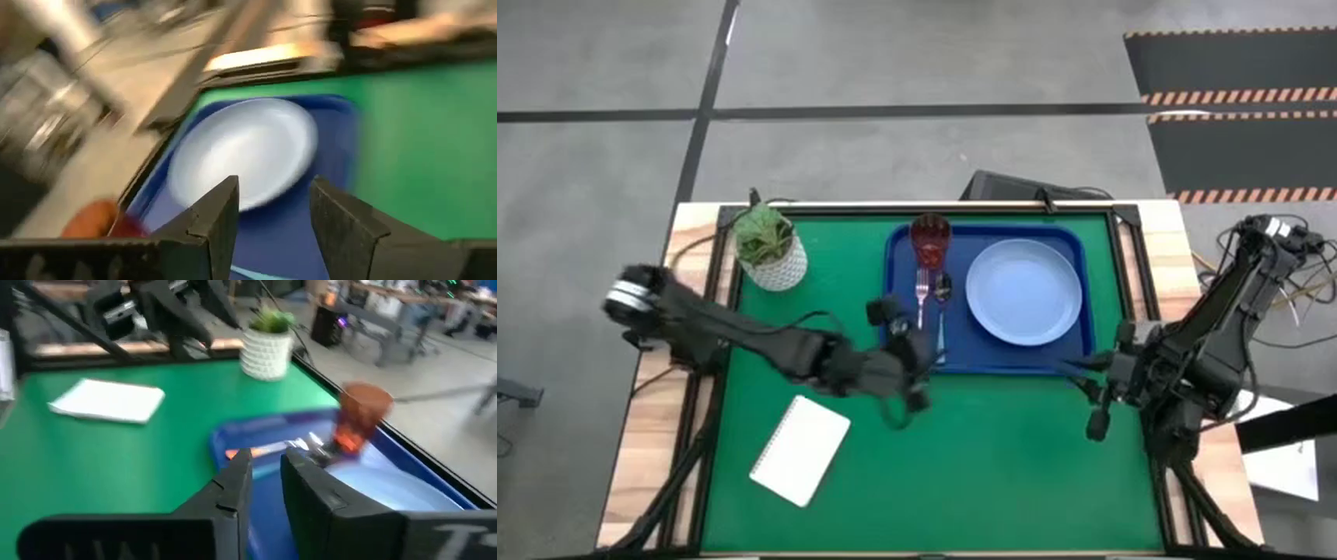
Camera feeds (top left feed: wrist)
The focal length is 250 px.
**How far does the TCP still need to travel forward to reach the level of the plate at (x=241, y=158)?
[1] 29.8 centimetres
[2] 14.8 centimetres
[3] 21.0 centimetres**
1

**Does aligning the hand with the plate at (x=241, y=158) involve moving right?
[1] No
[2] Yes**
1

